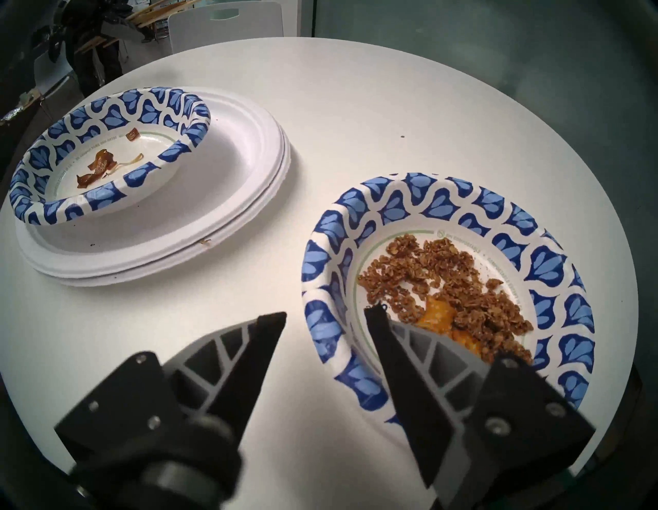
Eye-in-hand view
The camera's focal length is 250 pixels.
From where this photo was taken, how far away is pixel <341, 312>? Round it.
The depth is 0.12m.
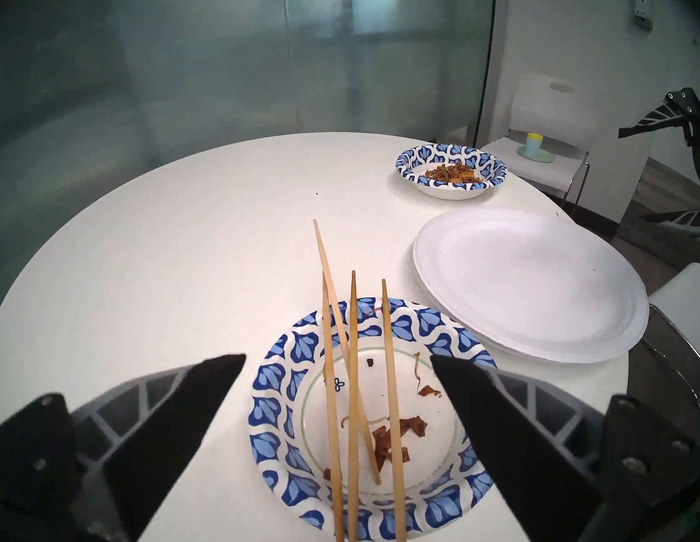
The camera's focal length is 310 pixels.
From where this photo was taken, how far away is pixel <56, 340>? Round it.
The depth is 0.29m.
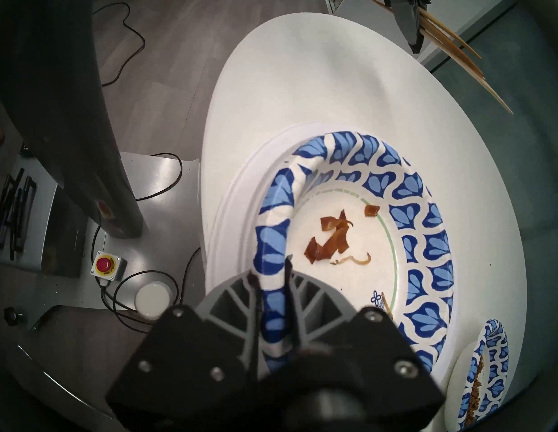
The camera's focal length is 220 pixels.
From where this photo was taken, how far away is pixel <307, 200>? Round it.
The depth is 0.17m.
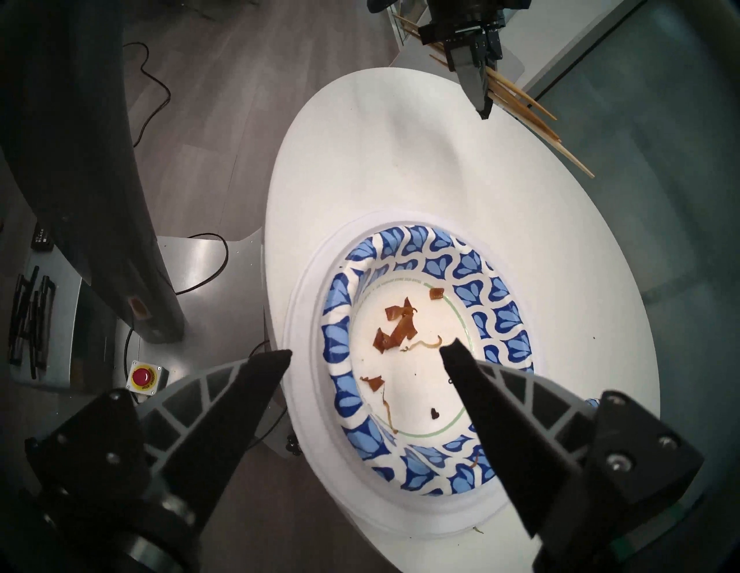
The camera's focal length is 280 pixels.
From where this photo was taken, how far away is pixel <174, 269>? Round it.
The depth is 0.77m.
